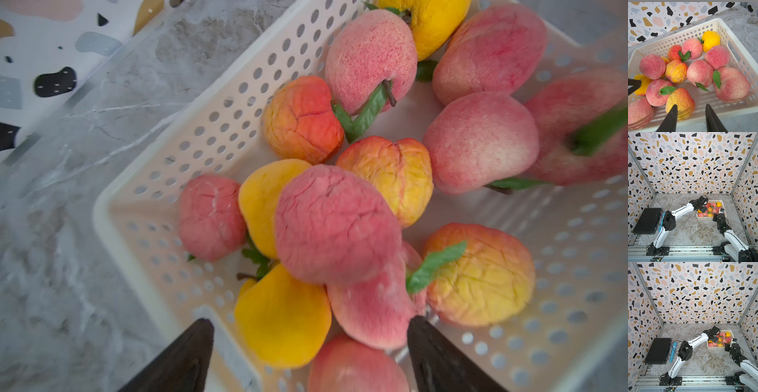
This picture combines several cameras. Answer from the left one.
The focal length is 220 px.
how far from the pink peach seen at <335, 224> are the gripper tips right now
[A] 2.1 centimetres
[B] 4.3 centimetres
B
